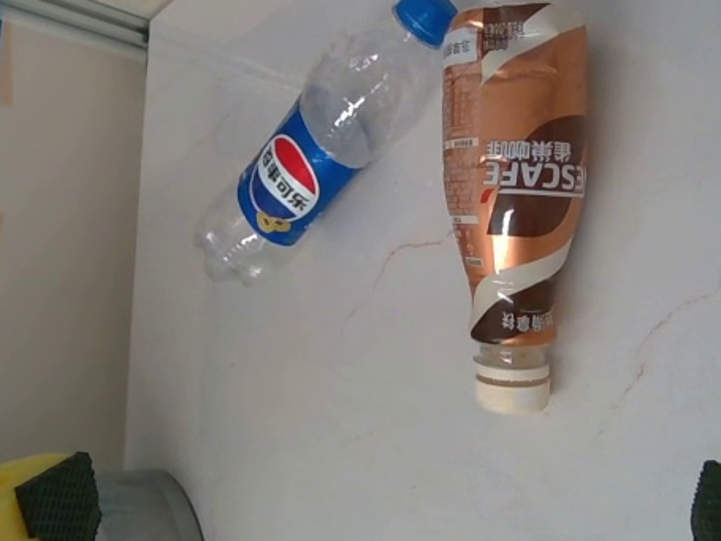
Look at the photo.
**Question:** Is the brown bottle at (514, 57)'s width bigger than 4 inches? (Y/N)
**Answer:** N

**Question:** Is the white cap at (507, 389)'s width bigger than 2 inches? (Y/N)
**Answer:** N

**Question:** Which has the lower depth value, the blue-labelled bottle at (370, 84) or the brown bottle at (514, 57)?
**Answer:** The brown bottle

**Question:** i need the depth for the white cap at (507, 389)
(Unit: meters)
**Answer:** 0.258 meters

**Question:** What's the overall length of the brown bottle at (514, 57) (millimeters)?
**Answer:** 162 millimeters

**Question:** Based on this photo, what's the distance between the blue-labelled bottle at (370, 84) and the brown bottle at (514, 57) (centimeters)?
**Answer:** 11.1 centimeters

